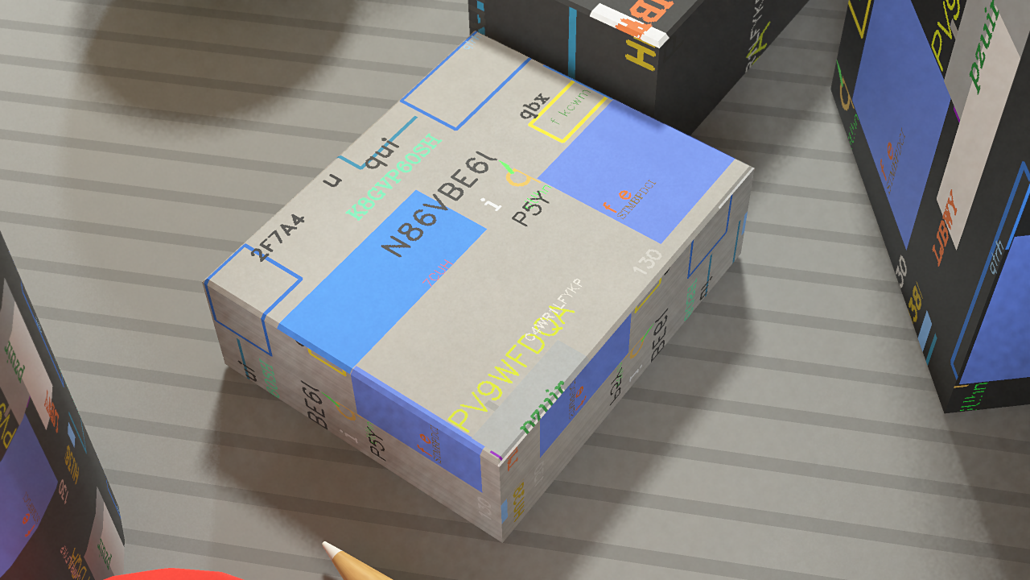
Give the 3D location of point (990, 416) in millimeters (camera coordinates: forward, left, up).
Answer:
(294, -92, -24)

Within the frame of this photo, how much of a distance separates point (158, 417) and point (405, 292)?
0.190 ft

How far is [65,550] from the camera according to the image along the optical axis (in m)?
0.240

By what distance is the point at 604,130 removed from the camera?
0.304 metres

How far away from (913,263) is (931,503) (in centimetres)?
4.9

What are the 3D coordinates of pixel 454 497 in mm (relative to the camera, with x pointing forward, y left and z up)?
(277, 11, -38)

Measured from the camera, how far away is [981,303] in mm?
268

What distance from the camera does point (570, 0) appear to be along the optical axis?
0.309 metres

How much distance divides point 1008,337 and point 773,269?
0.056m

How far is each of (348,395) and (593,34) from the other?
91 millimetres

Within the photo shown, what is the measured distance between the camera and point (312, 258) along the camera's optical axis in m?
0.285

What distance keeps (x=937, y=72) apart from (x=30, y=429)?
170 millimetres

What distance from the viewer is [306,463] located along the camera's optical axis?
11.40 inches

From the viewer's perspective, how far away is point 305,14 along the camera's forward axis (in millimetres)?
368

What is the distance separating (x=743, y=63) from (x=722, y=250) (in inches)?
2.42

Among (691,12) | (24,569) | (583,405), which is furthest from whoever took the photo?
(691,12)

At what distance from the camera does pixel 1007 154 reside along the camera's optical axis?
0.820 feet

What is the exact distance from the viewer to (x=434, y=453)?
10.61 inches

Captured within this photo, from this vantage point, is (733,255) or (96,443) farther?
(733,255)

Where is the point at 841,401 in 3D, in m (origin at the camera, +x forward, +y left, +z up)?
(0.297, -0.064, -0.022)

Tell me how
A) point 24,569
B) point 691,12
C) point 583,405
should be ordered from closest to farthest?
point 24,569
point 583,405
point 691,12

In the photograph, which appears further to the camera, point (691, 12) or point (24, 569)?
point (691, 12)
